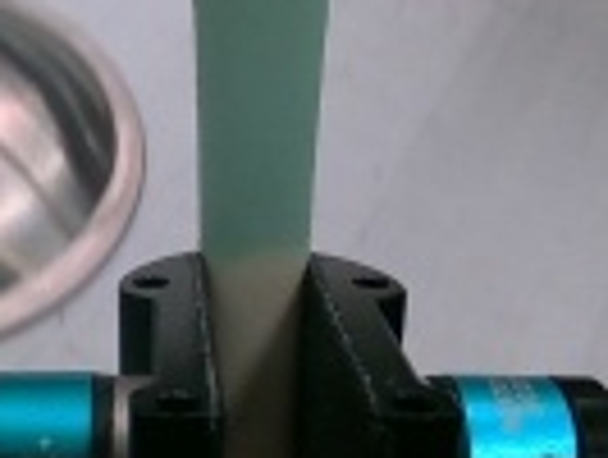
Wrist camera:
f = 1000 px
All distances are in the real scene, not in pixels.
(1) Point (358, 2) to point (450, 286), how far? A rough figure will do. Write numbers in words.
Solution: thirteen centimetres
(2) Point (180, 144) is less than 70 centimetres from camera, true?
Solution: yes
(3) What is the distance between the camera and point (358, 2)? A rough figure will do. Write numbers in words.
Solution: thirty-seven centimetres
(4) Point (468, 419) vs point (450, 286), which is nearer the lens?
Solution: point (468, 419)
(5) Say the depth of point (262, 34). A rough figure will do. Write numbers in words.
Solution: eight centimetres
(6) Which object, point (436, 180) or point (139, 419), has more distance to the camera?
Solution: point (436, 180)
